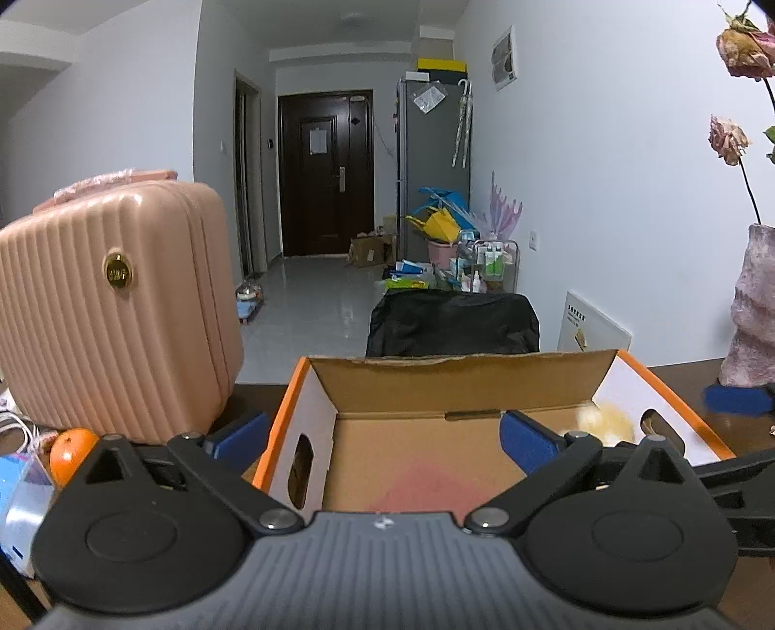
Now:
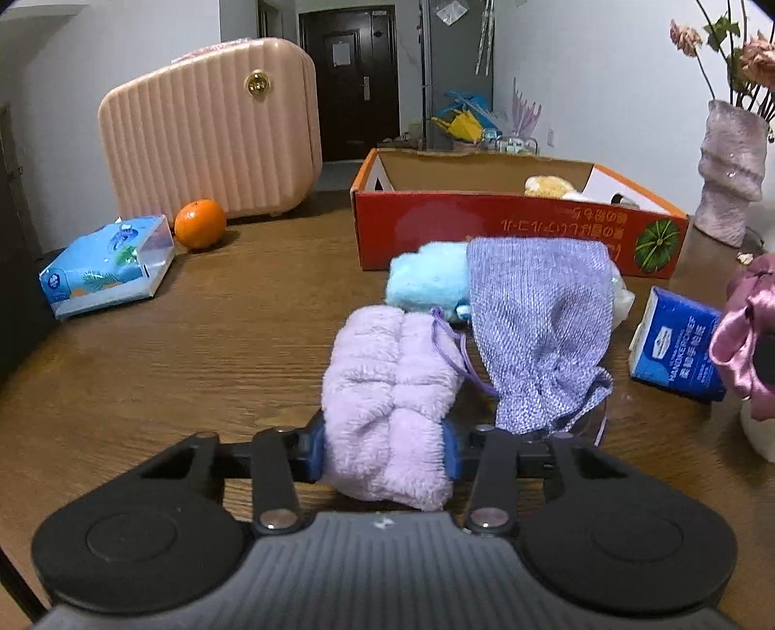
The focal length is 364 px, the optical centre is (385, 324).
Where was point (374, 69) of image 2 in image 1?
[349, 158]
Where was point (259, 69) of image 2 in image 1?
[117, 246]
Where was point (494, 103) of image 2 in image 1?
[471, 200]
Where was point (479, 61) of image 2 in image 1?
[456, 152]
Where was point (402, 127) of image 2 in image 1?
[377, 221]
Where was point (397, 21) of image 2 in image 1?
[374, 107]
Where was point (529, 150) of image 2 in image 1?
[509, 253]
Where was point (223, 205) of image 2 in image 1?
[110, 428]
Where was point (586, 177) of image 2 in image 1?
[605, 371]
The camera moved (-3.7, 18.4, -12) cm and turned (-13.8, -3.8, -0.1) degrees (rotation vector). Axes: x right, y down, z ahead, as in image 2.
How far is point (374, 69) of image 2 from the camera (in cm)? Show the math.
Match in image 1: (349, 158)
Lens distortion: too large to triangulate
Estimated depth ≈ 366.4 cm
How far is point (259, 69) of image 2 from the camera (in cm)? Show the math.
Match in image 1: (117, 246)
Lens distortion: too large to triangulate
Estimated depth ≈ 31.7 cm
